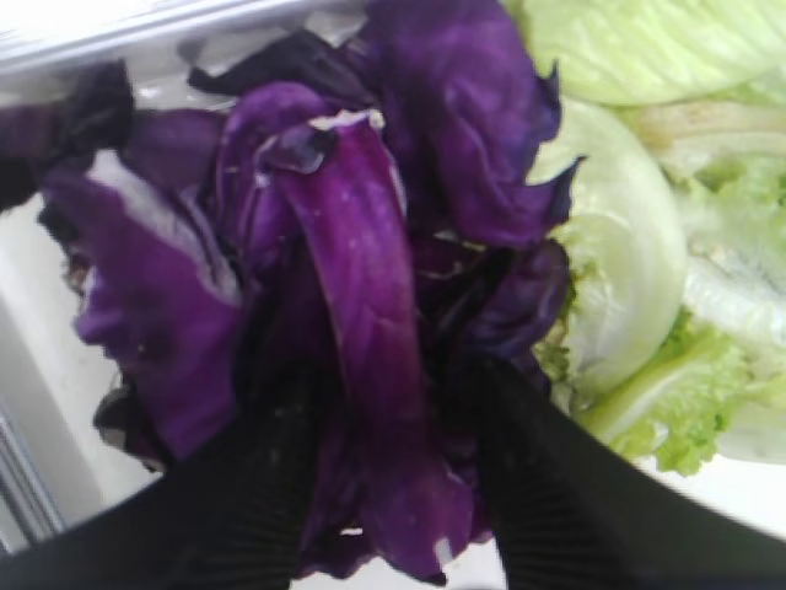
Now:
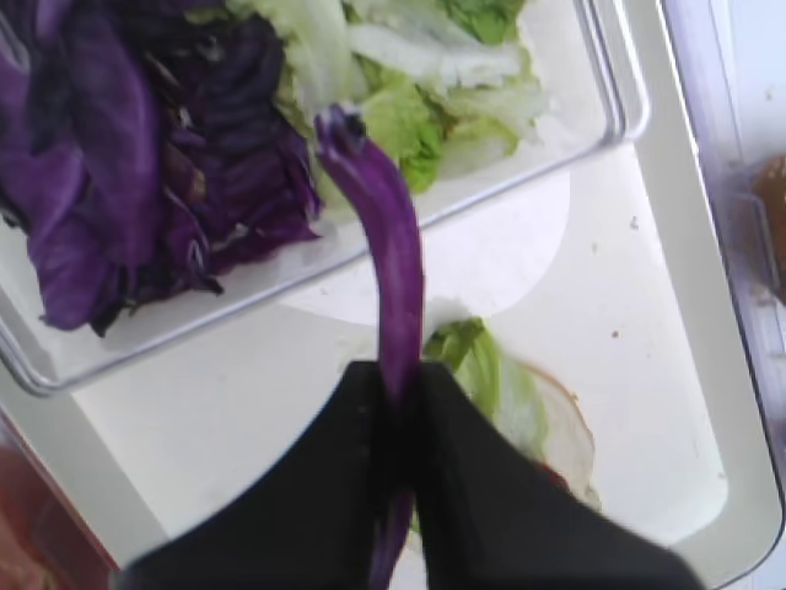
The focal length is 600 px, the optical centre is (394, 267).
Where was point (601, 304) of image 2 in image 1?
out of view
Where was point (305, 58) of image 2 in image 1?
[601, 301]
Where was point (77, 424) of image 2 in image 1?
out of view
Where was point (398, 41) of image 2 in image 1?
[720, 283]
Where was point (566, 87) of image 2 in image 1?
out of view
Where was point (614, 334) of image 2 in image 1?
out of view
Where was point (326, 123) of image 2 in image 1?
moved
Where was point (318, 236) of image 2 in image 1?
hidden
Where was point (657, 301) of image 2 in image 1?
out of view
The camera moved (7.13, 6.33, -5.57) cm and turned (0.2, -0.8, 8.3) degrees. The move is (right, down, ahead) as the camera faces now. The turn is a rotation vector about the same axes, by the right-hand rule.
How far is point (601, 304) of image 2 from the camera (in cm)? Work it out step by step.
Match in image 1: out of view, so can't triangulate
Depth ≈ 25.2 cm
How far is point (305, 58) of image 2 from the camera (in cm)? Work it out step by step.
Match in image 1: (601, 301)
Lens distortion: small
Corrected for the turn = (601, 301) rotated by (-0.2, 0.8, -8.3) degrees = (613, 272)
Shift in x = 613 - 305 = 308 px
Pixels from centre = 613 - 394 = 219 px
Depth = (focal length * move right - pixels from centre * move ahead) / shift = (600 * 7.13 - 219 * (-5.57)) / 308 = (4278 - (-1219.83)) / 308 = 5497.83 / 308 = 17.9 cm
